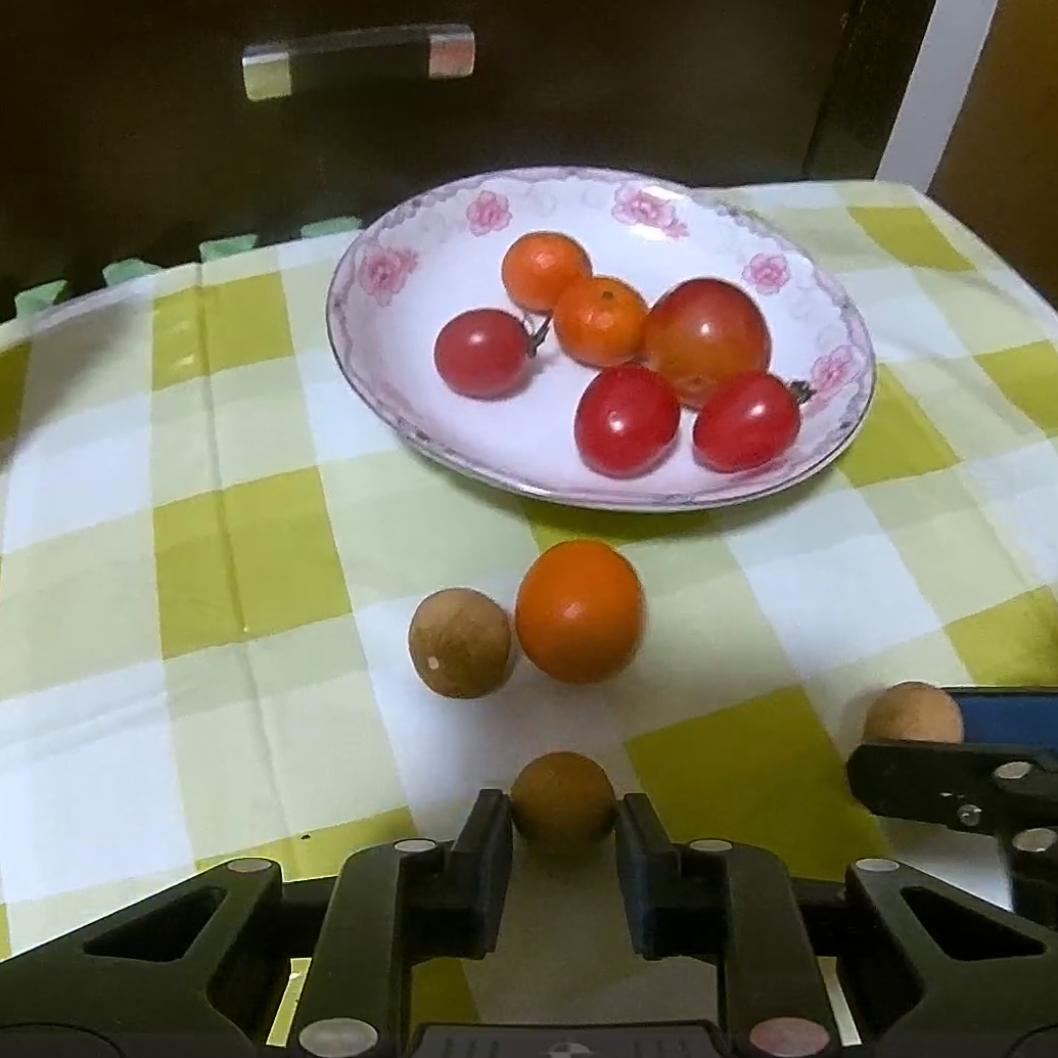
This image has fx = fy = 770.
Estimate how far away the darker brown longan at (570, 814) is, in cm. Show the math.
Physical size ≈ 2.1 cm
Edge pixels: (539, 758), (587, 845)
Size in the image = √((587 − 539)² + (845 − 758)²) = 99 px
Depth = focal length × physical size / size in the image = 770 × 2.1 / 99 = 16.3 cm
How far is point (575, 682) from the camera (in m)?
0.190
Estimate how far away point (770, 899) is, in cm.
8.8
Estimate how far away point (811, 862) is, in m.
0.180
